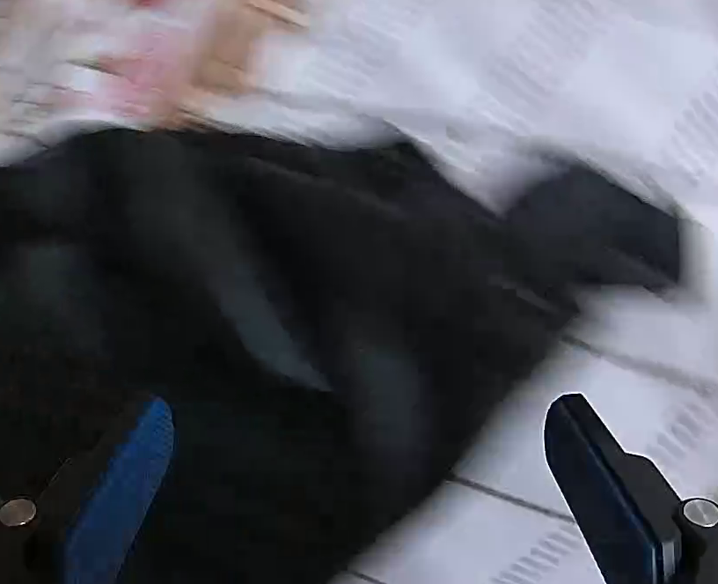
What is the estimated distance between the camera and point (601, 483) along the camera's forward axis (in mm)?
90

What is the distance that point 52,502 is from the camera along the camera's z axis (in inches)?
3.17

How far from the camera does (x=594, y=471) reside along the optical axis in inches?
3.68

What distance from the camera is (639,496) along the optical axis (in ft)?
0.27

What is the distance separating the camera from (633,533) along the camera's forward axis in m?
0.07

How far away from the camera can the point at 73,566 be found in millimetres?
70

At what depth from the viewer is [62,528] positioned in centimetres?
7.4

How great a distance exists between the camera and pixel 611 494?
0.09m
